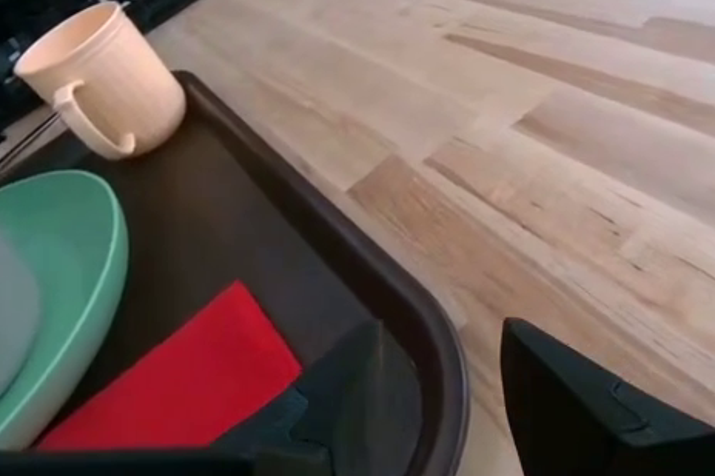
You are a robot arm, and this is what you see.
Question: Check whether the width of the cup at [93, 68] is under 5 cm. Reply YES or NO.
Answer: NO

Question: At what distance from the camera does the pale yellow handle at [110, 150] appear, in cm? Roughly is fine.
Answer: 36 cm

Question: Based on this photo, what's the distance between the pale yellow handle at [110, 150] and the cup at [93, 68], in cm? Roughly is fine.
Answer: 6 cm

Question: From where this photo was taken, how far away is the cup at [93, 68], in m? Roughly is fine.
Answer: 0.34 m

